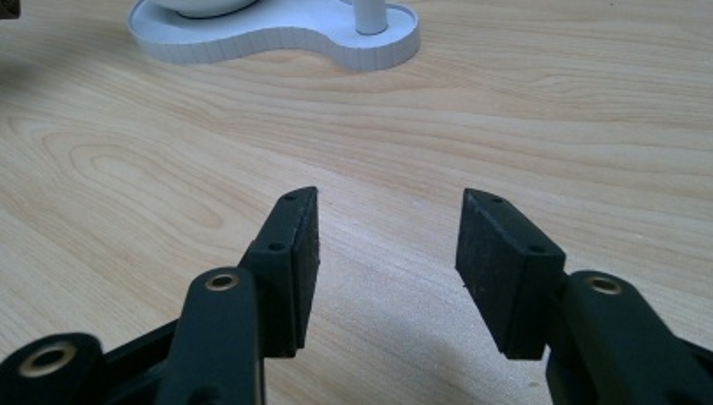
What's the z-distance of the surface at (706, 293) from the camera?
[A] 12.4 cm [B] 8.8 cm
A
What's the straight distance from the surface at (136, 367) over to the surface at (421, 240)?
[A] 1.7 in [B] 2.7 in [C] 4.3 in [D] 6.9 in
C
